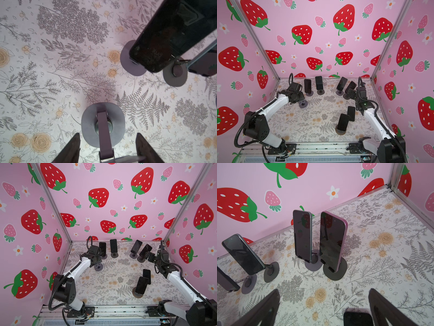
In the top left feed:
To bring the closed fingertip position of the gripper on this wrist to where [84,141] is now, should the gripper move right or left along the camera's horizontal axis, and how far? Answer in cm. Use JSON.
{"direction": "left", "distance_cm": 5.4}

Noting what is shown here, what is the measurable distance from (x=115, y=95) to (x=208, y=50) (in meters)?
0.19

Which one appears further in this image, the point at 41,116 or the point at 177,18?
the point at 41,116

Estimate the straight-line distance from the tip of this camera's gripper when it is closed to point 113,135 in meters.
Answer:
0.09

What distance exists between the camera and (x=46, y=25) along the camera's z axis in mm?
203

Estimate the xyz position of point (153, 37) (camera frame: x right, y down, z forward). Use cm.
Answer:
(7.0, -6.3, 14.3)

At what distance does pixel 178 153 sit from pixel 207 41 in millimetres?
328

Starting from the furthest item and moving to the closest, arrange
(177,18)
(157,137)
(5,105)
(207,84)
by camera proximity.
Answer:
(207,84) > (157,137) > (5,105) > (177,18)

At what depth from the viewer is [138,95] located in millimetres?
236

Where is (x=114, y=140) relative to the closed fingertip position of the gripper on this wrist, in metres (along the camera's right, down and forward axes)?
(0.013, 0.051, 0.079)

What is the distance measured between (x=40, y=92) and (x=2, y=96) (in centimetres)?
6.9

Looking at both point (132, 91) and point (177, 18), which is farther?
point (132, 91)

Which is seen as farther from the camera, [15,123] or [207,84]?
[207,84]

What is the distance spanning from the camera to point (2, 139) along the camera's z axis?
0.18m

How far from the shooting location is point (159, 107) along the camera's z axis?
9.68 inches

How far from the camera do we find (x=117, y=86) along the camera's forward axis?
0.743 ft

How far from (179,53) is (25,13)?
304mm

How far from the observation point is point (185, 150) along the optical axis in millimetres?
255

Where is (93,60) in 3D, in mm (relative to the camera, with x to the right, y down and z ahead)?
(-37, -45, 219)

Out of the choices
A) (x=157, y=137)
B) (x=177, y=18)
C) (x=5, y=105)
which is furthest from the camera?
(x=157, y=137)

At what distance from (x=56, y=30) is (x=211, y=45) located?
297 millimetres

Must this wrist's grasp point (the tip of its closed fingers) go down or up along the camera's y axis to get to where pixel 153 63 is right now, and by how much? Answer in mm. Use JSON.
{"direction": "up", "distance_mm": 86}

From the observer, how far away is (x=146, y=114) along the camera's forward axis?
0.24m

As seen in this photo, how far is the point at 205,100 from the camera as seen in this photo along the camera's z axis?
0.28 m

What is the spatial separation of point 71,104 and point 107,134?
11.7 centimetres

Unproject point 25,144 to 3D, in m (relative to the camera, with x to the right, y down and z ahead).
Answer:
(-0.172, 0.122, 0.183)

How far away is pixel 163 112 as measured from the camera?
0.812 ft
